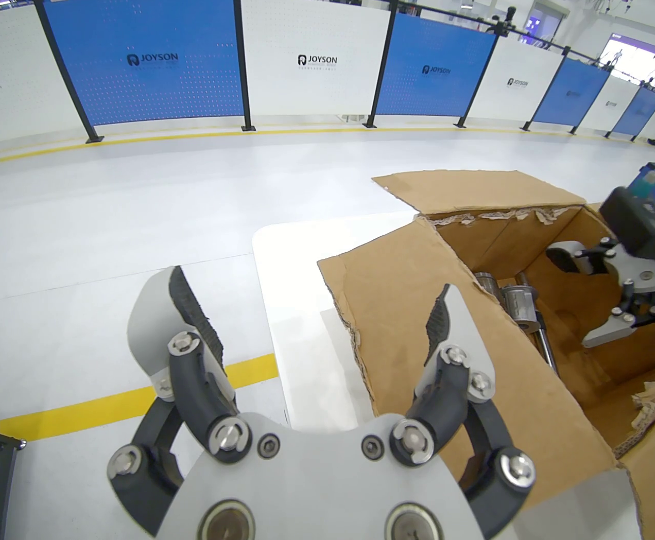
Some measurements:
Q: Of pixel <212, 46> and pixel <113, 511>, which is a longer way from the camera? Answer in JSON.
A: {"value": "pixel <212, 46>"}
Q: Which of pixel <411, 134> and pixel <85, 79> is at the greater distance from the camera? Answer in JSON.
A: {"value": "pixel <411, 134>"}
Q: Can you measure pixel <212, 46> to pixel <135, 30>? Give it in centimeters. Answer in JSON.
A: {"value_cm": 58}
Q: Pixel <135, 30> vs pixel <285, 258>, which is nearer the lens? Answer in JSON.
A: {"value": "pixel <285, 258>"}
